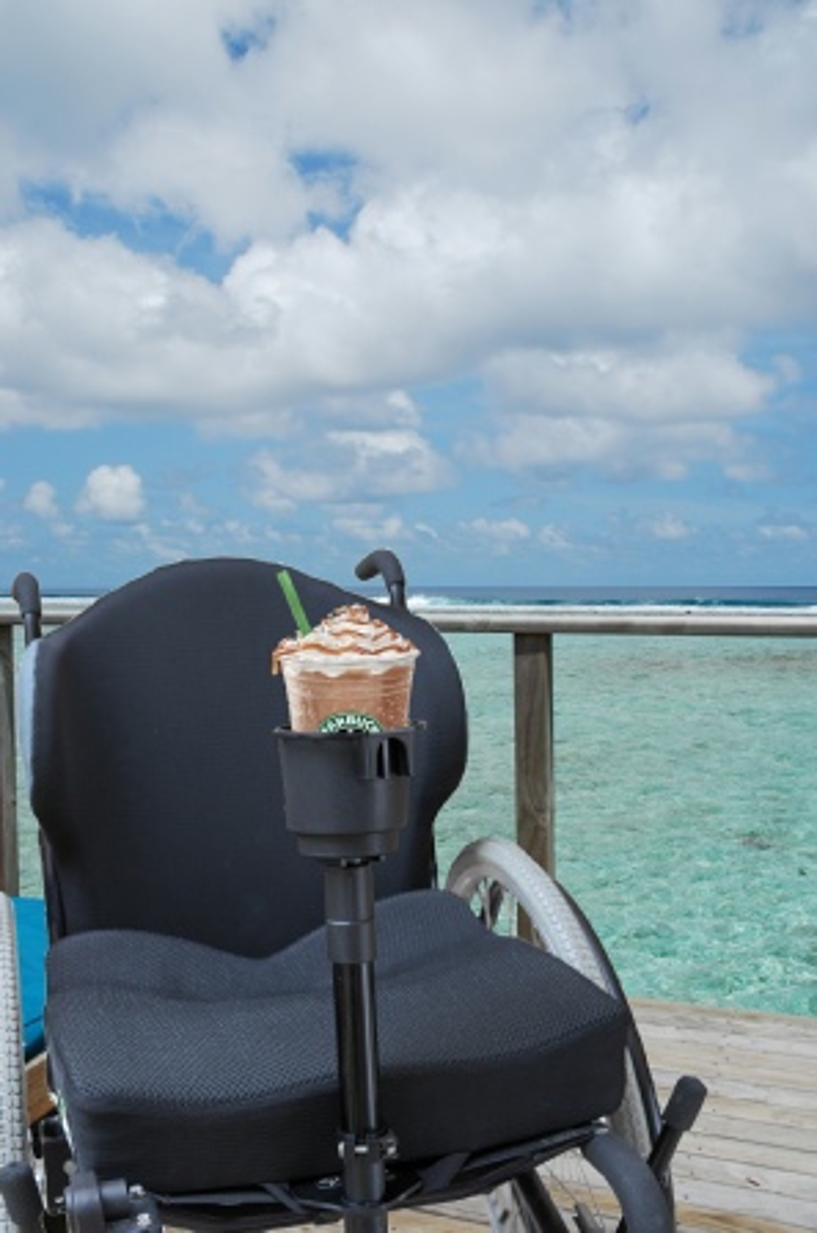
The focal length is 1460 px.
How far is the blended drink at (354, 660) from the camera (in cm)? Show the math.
Edge pixels: (272, 667), (416, 667)
True size ≈ 11.7 cm
Size in pixels = 416 − 272 = 144 px
Depth = focal length × true size / size in pixels = 1460 × 11.7 / 144 = 118.6 cm
